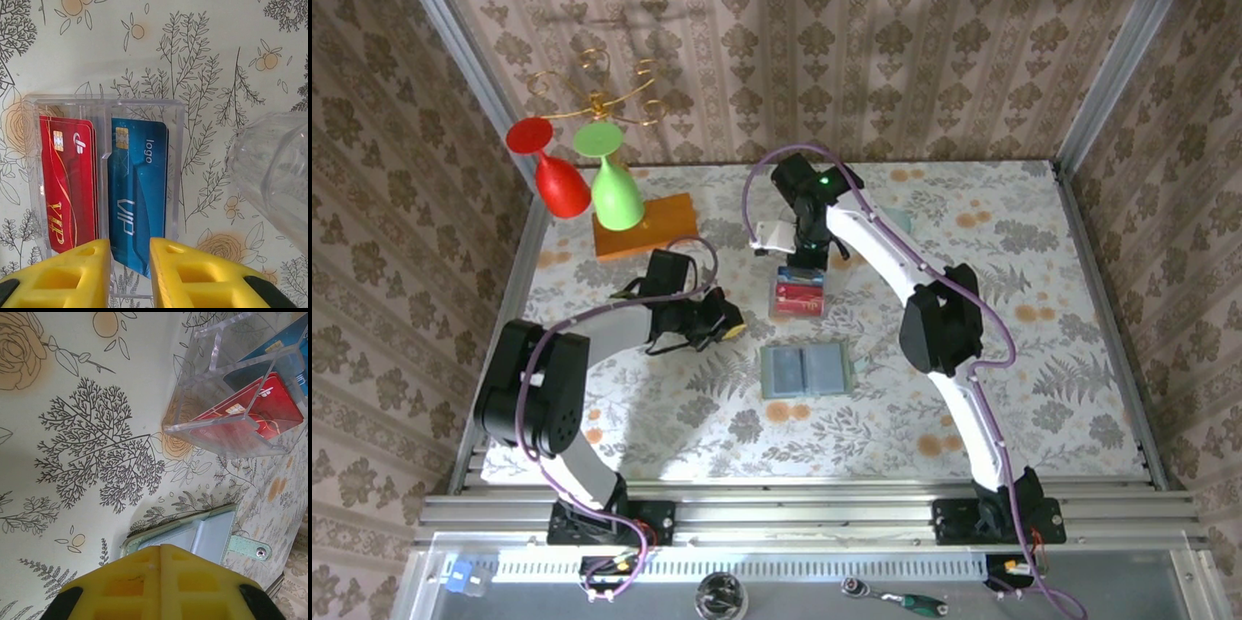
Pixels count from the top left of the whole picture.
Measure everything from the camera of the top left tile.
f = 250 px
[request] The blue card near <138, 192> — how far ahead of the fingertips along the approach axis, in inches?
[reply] 1.5 in
